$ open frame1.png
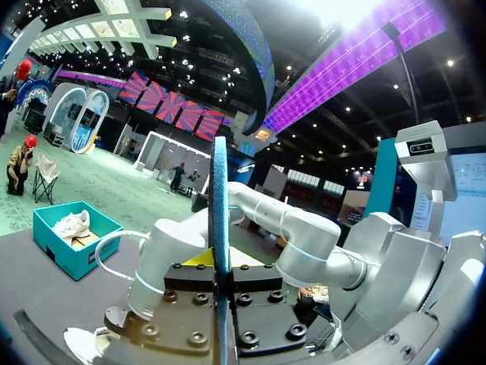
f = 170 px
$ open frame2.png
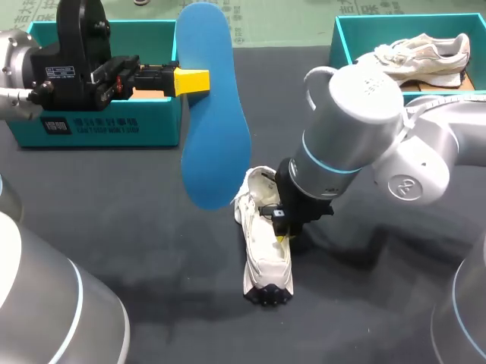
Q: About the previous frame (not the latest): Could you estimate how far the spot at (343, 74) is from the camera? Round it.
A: 2.9 m.
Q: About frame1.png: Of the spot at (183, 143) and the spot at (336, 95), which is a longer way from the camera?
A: The spot at (183, 143).
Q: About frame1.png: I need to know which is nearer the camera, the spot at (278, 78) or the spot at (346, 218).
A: The spot at (278, 78).
